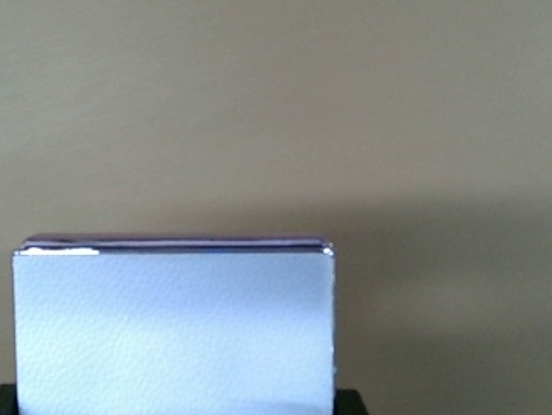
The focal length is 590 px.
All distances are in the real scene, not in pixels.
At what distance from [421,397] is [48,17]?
0.691ft

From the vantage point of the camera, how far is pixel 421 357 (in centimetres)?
24.3

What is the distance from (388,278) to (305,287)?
0.355ft

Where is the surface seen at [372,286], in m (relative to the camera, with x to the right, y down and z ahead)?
(0.038, 0.031, 0.239)

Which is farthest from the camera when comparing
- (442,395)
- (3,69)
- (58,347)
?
(442,395)

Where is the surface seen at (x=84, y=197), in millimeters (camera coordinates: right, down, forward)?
(-75, -4, 226)

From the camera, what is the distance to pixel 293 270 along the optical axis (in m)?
0.137

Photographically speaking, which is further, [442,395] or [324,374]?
[442,395]

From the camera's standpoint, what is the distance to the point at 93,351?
5.33 inches

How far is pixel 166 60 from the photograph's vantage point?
0.224 m

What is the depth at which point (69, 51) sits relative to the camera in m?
0.220

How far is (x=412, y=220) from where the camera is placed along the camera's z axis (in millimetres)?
238

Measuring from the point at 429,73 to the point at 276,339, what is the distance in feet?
0.456

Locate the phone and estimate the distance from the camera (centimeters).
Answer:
(174, 345), 13.7 centimeters

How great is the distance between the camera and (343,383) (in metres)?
0.241

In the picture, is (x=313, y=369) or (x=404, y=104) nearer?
(x=313, y=369)

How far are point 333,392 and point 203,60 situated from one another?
0.137 metres

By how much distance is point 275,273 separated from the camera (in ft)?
0.450
